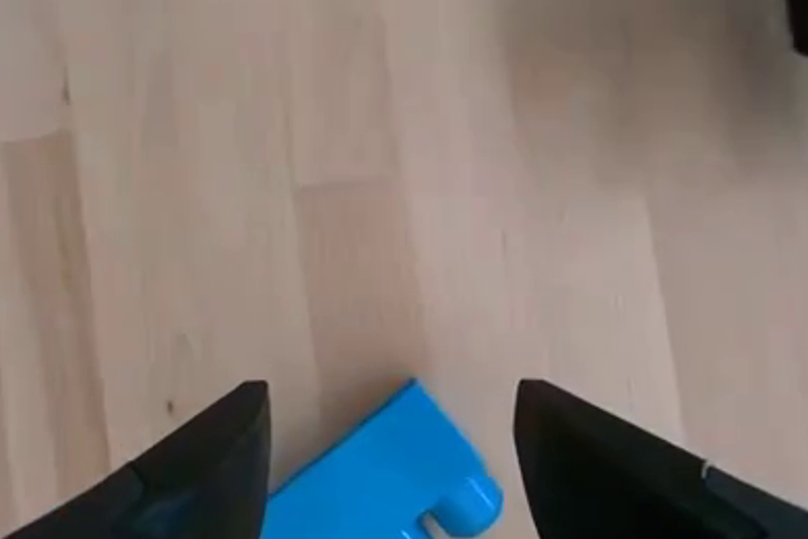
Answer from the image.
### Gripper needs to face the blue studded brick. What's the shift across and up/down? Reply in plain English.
Just 0 cm left and 11 cm down.

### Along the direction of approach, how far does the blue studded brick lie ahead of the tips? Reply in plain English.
Estimated 11 cm.

